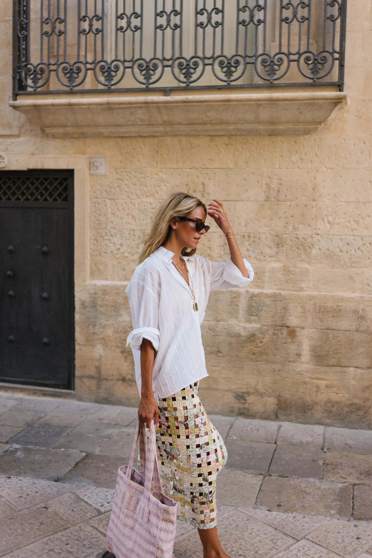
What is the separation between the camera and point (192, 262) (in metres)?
2.95

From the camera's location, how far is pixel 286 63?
5074 millimetres

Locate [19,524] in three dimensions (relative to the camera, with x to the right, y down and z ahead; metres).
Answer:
(-0.98, 1.45, 3.29)

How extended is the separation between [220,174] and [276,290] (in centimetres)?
117

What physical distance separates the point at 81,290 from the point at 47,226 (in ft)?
2.55

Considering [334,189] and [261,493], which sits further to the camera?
[334,189]

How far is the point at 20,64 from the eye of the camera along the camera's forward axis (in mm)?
5340

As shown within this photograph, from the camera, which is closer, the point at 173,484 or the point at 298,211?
the point at 173,484

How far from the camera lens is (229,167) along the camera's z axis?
16.8 feet

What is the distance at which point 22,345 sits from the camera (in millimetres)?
5875

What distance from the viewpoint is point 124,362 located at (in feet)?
17.9

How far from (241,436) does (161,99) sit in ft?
9.87

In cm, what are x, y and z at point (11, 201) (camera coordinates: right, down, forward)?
(-181, -80, 579)

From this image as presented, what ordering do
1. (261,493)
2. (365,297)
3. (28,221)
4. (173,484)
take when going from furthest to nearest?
(28,221), (365,297), (261,493), (173,484)

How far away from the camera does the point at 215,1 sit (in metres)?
5.15

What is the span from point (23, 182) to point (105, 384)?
2.24 m

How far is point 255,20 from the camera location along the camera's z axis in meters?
5.25

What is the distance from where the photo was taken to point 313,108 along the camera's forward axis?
470cm

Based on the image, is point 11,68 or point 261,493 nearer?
point 261,493

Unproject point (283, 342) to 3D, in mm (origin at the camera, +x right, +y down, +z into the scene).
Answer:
(882, 575, 5051)

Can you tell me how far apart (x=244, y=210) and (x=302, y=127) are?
88 centimetres

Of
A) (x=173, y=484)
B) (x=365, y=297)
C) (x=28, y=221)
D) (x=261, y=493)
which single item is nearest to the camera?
(x=173, y=484)

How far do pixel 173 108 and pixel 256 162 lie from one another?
2.91ft
